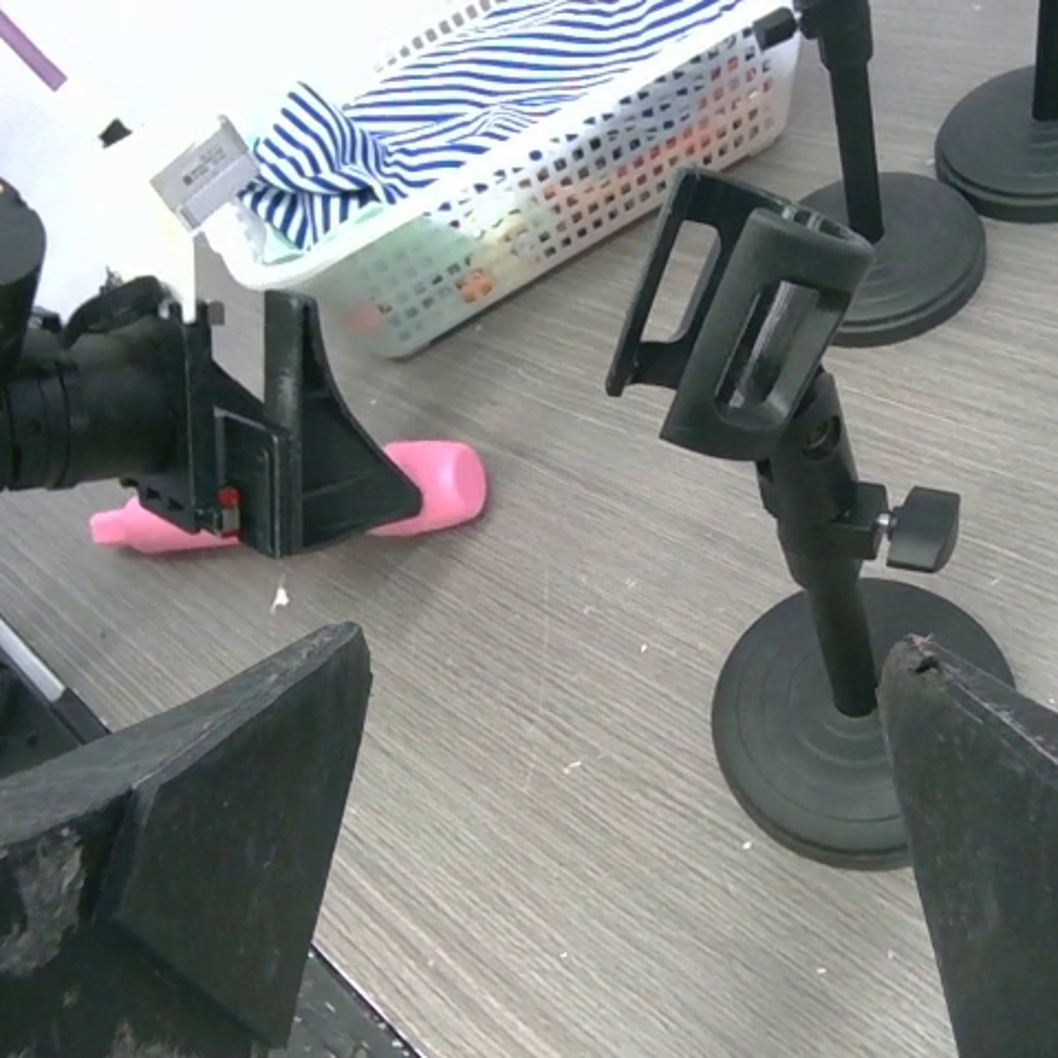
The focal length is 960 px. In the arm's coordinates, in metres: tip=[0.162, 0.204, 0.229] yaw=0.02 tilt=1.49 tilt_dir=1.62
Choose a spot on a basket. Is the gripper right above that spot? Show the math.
Basket: at (419, 265)
Going straight down, the gripper lands at: (811, 952)
Error right in the image ≈ -0.155 m
Error up in the image ≈ 0.322 m
Image right, in the arm's axes = (cos(yaw), sin(yaw)) = (cos(0.02), sin(0.02)) = (1.000, 0.020)
Image up, in the arm's axes = (-sin(yaw), cos(yaw)) = (-0.020, 1.000)
Move = error right × image right + error up × image up = -0.155 × (1.000, 0.020) + 0.322 × (-0.020, 1.000) = (-0.161, 0.319) m
New position = tip + move = (0.162, 0.204) + (-0.161, 0.319) = (0.001, 0.523) m
Length of the move = √((-0.161)² + 0.319²) = 0.357 m
Lined up (within 0.02 m)? 0.357 ≥ 0.02, so no
